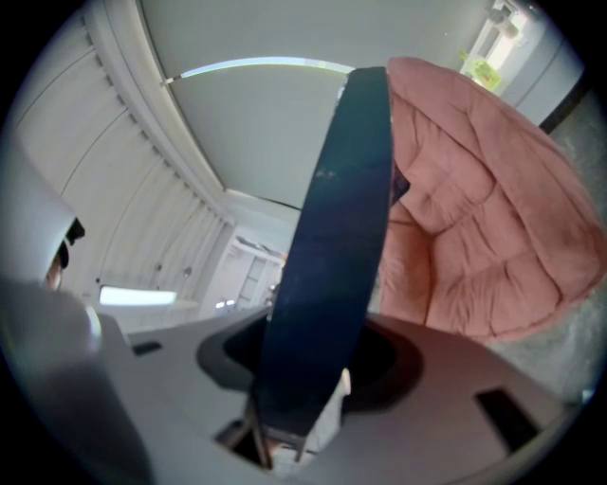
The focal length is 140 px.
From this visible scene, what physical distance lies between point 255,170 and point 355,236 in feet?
5.899

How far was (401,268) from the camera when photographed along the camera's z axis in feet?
1.436

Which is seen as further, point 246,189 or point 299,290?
point 246,189

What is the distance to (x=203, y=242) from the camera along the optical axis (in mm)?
2513

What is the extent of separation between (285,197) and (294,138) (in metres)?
0.921

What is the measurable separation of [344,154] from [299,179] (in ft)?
4.960

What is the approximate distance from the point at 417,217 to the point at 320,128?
2.865 feet

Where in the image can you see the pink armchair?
(474, 238)

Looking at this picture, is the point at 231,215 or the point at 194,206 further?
the point at 231,215

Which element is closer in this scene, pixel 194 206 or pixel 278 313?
pixel 278 313

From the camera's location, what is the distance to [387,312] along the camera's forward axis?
404 millimetres

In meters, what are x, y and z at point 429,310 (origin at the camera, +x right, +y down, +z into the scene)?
(0.392, 0.226, 0.350)

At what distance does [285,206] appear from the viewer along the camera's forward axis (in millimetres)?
2121

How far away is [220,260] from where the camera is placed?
2834 millimetres

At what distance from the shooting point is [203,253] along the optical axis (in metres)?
2.585

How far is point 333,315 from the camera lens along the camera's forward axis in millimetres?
68

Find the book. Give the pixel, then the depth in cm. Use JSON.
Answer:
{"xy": [332, 238], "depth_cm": 7.5}

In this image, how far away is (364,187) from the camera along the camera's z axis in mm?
77

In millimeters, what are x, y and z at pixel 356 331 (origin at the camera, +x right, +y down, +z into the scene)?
(26, 48, 66)
